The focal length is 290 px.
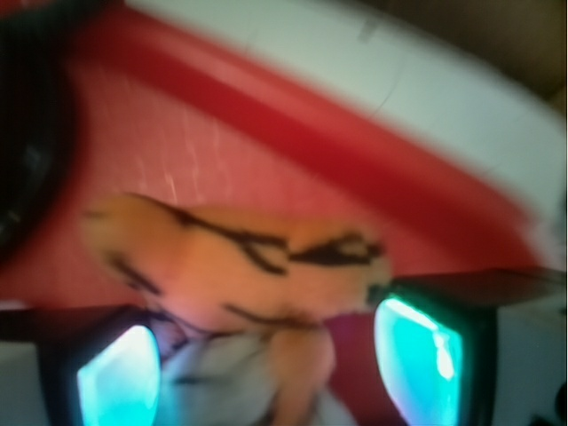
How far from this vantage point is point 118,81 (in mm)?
100

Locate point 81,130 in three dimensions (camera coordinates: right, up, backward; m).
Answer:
(-0.065, 0.030, -0.097)

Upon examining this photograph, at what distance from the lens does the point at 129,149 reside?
0.322 feet

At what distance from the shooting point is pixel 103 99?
0.325 feet

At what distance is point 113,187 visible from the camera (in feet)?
0.316

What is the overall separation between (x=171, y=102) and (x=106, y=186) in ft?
0.120

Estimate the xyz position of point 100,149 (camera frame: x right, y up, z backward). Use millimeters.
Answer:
(-58, 23, -97)

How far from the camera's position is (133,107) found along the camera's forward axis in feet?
0.328

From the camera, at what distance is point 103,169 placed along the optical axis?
0.317ft

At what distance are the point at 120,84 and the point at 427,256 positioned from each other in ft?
0.392

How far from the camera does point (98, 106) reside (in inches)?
3.88

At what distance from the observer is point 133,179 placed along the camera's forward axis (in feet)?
0.318
